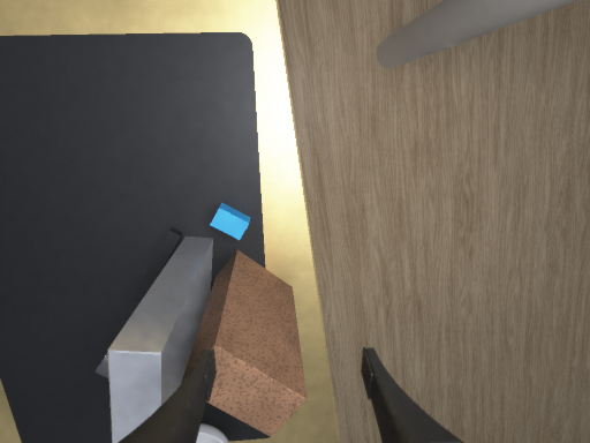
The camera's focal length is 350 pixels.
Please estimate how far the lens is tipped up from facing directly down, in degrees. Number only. 17
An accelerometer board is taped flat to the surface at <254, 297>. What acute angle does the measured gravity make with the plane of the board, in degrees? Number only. 0
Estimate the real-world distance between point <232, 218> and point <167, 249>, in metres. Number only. 0.075
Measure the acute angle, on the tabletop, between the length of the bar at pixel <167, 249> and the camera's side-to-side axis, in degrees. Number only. 59
